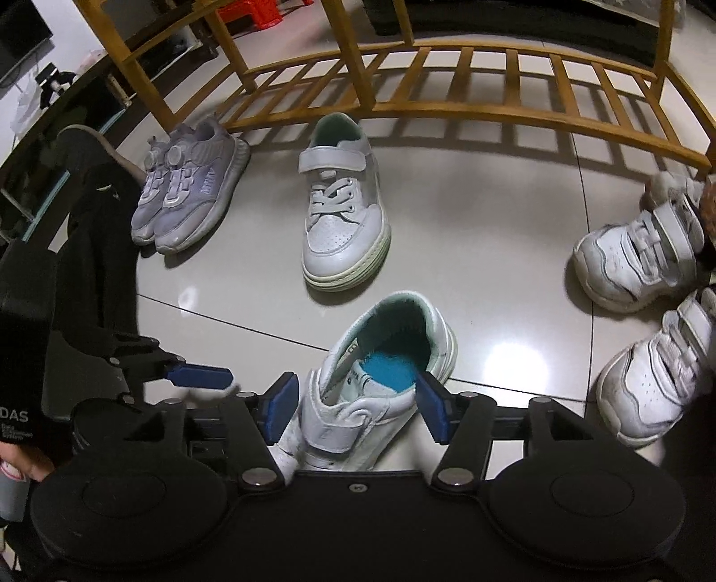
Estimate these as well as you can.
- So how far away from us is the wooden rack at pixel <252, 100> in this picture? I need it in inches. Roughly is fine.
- Maybe 18 inches.
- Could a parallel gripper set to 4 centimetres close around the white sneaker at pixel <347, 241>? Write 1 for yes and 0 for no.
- 0
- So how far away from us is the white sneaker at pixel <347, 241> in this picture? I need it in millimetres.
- It's about 266 millimetres away.
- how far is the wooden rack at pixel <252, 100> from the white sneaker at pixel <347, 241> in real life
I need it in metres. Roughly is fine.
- 0.38 metres or so.
